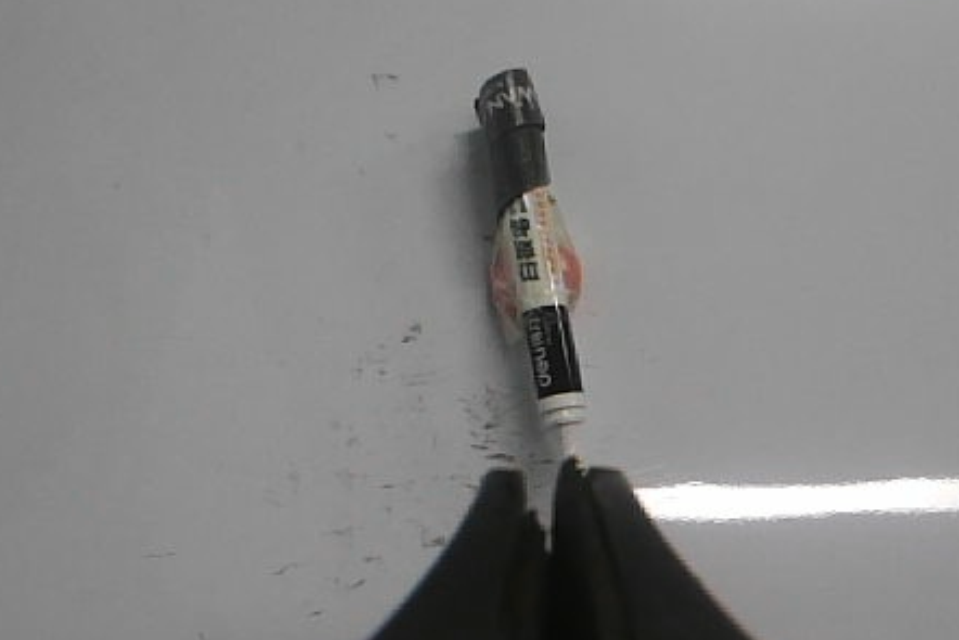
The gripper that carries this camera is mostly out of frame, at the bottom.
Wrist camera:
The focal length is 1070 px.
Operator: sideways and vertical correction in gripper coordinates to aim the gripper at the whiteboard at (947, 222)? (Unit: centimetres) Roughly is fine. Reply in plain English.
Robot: The gripper should go 14 cm right and 3 cm down.
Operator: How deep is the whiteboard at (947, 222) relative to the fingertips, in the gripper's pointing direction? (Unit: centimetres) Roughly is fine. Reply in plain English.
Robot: 25 cm ahead.
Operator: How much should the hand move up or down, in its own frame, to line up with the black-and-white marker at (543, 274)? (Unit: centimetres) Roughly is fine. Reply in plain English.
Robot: It's 4 cm down in the gripper's frame.
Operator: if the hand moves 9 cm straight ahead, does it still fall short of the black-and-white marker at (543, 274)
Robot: yep
